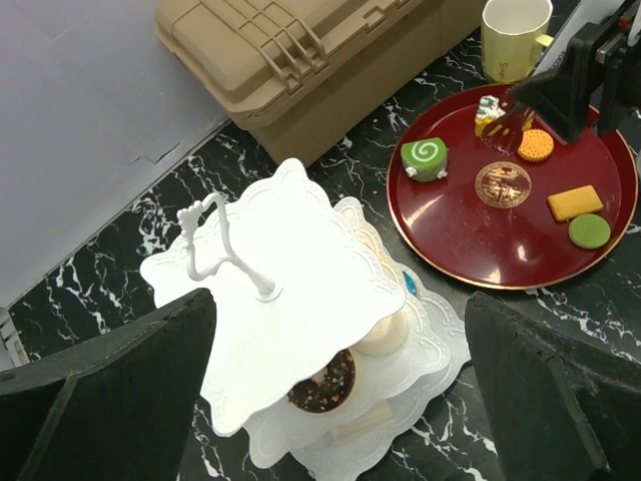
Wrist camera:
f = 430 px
I'd like the distance from the camera to the spot at column 584, row 279. -> 19.1 in
How far away does the spot at column 406, row 161 sit from the point where this was shot? -> 22.6 in
From where this photo was taken, how far away is the spot at column 241, row 121? -> 19.8 in
Would you say the spot at column 38, row 188 or the spot at column 633, row 144 is farther from the camera? -> the spot at column 38, row 188
The spot at column 163, row 144 vs the spot at column 281, row 100, which is nearer the lens? -> the spot at column 281, row 100
If you stretched a string from the spot at column 163, row 144 straight to the spot at column 584, row 279, how long would it be? -> 25.7 in
